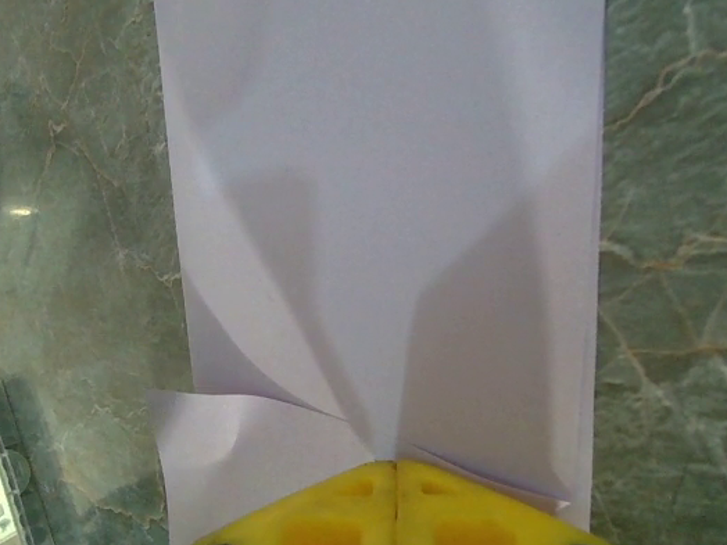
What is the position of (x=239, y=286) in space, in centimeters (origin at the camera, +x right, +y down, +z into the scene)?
(-2.6, 0.3, 11.7)

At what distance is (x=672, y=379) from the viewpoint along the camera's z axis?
0.061 m

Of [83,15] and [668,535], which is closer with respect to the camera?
[668,535]

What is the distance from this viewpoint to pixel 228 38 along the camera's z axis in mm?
108

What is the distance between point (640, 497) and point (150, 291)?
125 mm

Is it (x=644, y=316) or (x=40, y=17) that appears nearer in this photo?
(x=644, y=316)

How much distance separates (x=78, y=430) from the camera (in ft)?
0.669

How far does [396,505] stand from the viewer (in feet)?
0.239

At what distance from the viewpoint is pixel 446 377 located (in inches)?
3.29

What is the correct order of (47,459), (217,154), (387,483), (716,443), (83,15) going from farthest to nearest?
1. (47,459)
2. (83,15)
3. (217,154)
4. (387,483)
5. (716,443)

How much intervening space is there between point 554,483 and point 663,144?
0.047 metres

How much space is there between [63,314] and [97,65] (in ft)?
0.296

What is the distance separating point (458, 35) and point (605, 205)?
0.101 feet

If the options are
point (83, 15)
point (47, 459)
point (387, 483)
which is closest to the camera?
point (387, 483)

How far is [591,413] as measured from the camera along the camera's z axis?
0.224 feet

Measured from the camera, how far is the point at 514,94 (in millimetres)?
69

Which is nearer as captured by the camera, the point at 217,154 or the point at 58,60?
the point at 217,154

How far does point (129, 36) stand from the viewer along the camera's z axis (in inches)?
5.31

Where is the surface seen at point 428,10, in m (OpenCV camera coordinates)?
(0.009, -0.037, 0.076)

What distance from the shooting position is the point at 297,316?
0.106 metres

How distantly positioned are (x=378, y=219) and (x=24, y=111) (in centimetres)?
16.2

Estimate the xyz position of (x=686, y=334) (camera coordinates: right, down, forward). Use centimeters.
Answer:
(3.7, 0.7, 5.9)

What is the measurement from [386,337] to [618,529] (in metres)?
0.044
